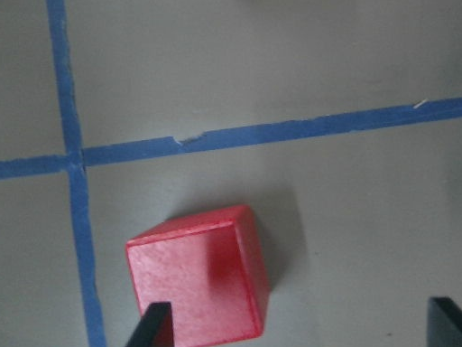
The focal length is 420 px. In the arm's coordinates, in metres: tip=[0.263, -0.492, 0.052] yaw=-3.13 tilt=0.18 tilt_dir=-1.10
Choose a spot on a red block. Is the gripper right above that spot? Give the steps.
Red block: at (198, 261)
Spot straight below the gripper: (298, 275)
Gap right in the picture ≈ -0.039 m
Gap up in the picture ≈ 0.017 m
Picture right, in the arm's axes = (cos(yaw), sin(yaw)) = (cos(-3.13), sin(-3.13)) = (-1.000, -0.012)
Picture up, in the arm's axes = (-sin(yaw), cos(yaw)) = (0.012, -1.000)
Move = gap right · picture right + gap up · picture up = -0.039 · (-1.000, -0.012) + 0.017 · (0.012, -1.000) = (0.039, -0.017) m
New position = tip + move = (0.263, -0.492) + (0.039, -0.017) = (0.302, -0.509) m
Distance to move = √(0.039² + (-0.017)²) = 0.043 m
Lined up (within 0.02 m)? 0.043 ≥ 0.02, so no
